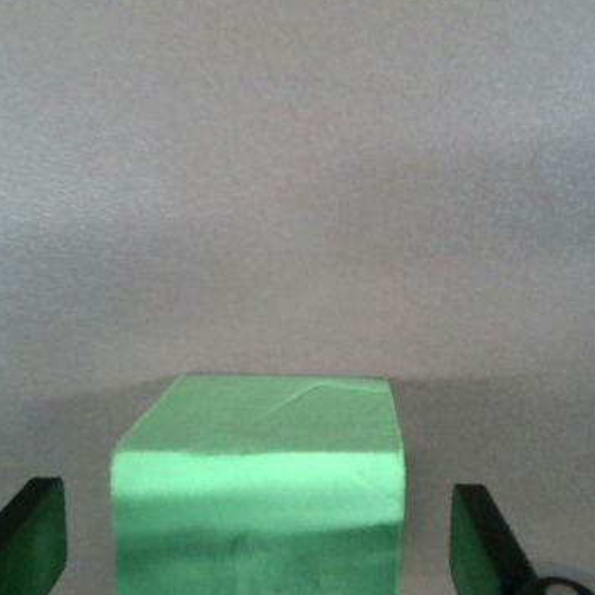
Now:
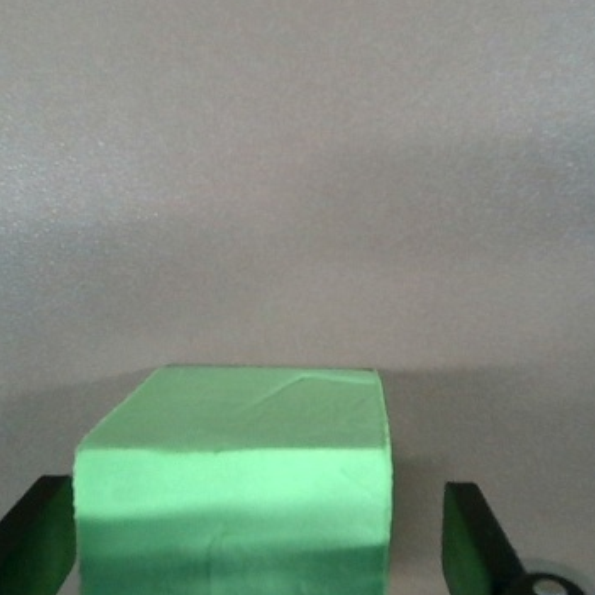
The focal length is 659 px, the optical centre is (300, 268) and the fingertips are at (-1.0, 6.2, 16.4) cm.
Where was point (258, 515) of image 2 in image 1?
[281, 514]
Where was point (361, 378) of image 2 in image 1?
[373, 387]
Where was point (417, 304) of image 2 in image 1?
[425, 317]
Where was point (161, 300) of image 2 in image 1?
[183, 312]
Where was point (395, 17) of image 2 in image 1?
[405, 48]
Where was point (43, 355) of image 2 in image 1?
[70, 363]
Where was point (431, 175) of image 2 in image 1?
[438, 196]
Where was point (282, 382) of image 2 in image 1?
[298, 390]
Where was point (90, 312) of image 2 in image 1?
[116, 323]
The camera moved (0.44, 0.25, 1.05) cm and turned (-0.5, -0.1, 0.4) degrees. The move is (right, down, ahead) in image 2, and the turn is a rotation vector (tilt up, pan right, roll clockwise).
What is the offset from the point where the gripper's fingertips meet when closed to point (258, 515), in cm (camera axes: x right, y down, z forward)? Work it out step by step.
Match in image 1: (281, 514)
Lens distortion: small
Without the rotation = (281, 514) rotated by (0.5, 0.1, -0.4) degrees = (284, 508)
Disparity in x = 284 - 258 = 26 px
Pixels from centre = 284 - 300 = -16 px
Depth = (focal length * move right - pixels from centre * move ahead) / disparity = (659 * 0.44 - (-16) * 1.05) / 26 = (289.96 - (-16.8)) / 26 = 306.76 / 26 = 11.8 cm
Right of the camera = (x - centre x) * depth / focal length = (258 - 300) * 11.8 / 659 = -0.8 cm
Down from the camera = (y - centre y) * depth / focal length = (515 - 268) * 11.8 / 659 = 4.4 cm
From the fingertips = (right, down, depth) - fingertips = (-0.8, 4.4, 11.8) - (-1.0, 6.2, 16.4) = (0.2, -1.8, -4.6) cm
Between the fingers? no
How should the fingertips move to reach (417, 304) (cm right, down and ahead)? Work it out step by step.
Match in image 1: (425, 317)
Lens distortion: small
Without the rotation = (425, 317) rotated by (0.5, 0.1, -0.4) degrees = (426, 310)
Disparity in x = 426 - 417 = 9 px, too small to triangulate
Depth by eye ~ 17.4 cm
Right of the camera = (x - centre x) * depth / focal length = (417 - 300) * 17.4 / 659 = 3.1 cm
Down from the camera = (y - centre y) * depth / focal length = (304 - 268) * 17.4 / 659 = 1.0 cm
From the fingertips = (right, down, depth) - fingertips = (3.1, 1.0, 17.4) - (-1.0, 6.2, 16.4) = (4.1, -5.2, 1.0) cm
Between the fingers? no
